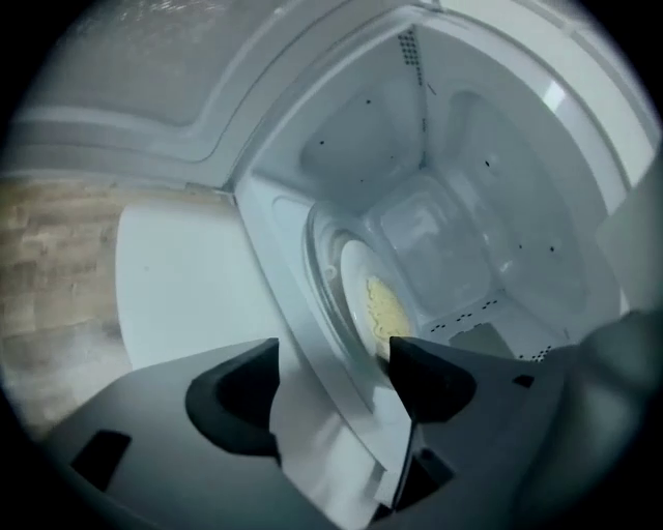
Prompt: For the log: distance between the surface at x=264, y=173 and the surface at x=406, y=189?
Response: 269 mm

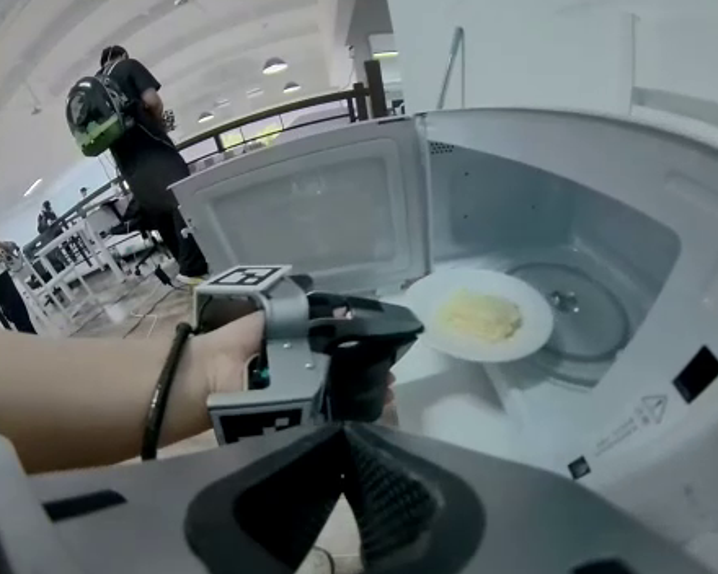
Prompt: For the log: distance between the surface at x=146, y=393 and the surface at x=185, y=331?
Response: 51 mm

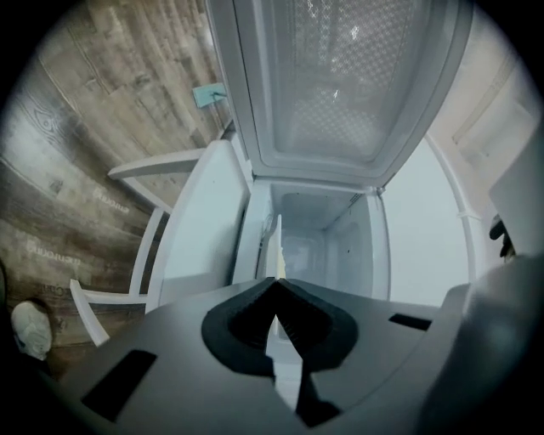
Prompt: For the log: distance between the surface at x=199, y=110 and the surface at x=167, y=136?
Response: 288 mm

